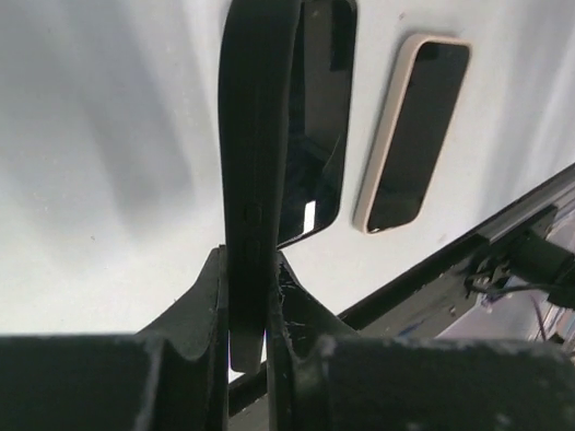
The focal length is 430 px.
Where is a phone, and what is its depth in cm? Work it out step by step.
Pixel: (433, 62)
Opposite edges: (384, 229), (440, 36)
Span in pixels = √((440 - 384)² + (229 - 36)²) = 201 px
Actual span ≈ 14.6 cm
Depth = focal length · actual span / span in pixels = 430 · 14.6 / 201 = 31.2 cm
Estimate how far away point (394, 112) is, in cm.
28.8
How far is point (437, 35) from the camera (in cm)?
29.5
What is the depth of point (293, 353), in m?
0.064
